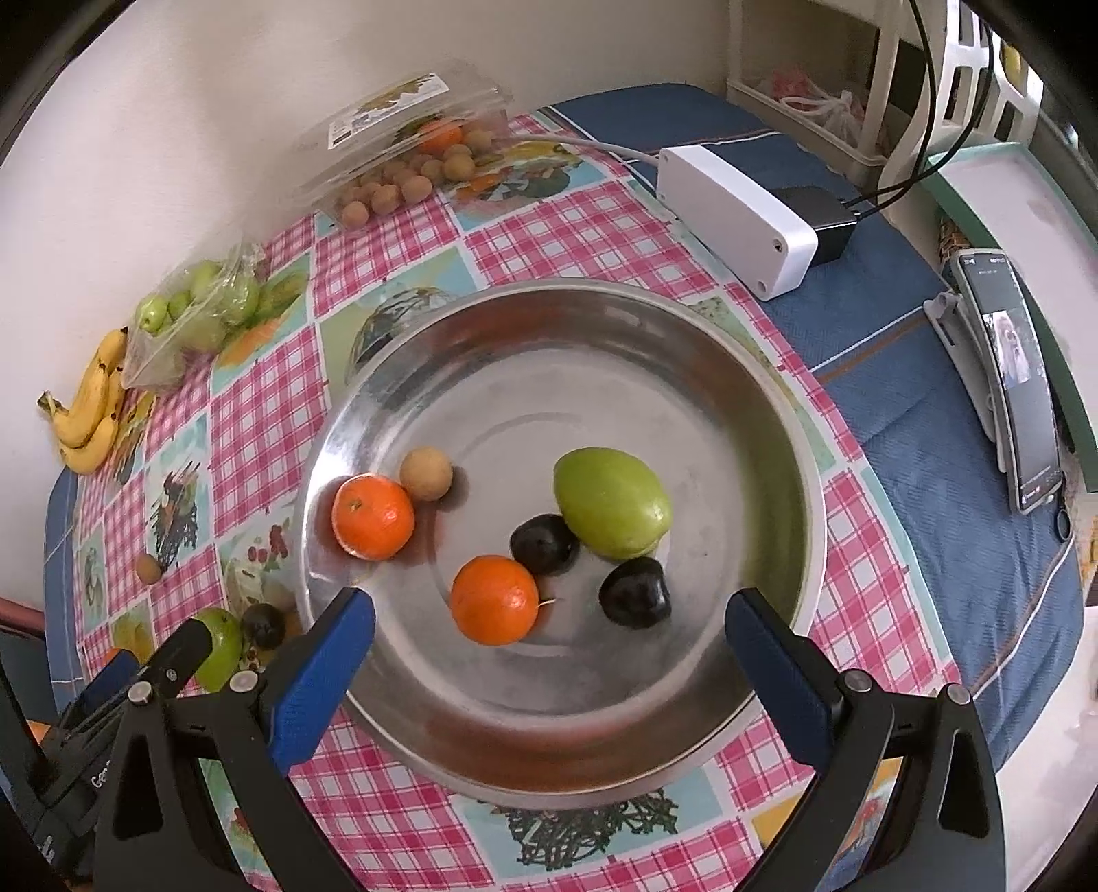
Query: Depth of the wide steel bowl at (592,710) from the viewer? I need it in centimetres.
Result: The depth is 15.8 centimetres.
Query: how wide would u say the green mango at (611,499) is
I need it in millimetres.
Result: My estimate is 39 millimetres.
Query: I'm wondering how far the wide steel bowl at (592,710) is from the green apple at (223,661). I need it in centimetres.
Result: Around 21.0 centimetres.
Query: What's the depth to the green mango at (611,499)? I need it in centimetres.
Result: About 15.3 centimetres.
